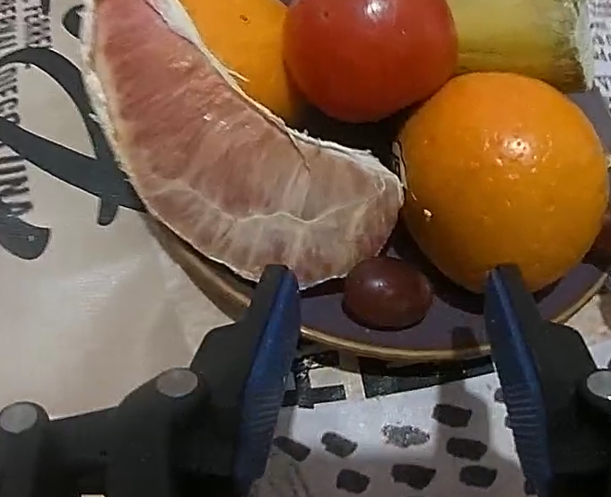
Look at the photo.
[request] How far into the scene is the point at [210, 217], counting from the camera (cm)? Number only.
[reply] 14.2
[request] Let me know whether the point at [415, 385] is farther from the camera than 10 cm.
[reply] Yes.
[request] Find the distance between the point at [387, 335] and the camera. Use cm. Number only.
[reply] 15.2
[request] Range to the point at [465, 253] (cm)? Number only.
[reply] 14.3
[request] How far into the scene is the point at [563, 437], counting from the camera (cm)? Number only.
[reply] 7.0
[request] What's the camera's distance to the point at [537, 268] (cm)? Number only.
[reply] 14.1
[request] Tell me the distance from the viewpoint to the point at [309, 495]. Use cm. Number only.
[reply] 14.7
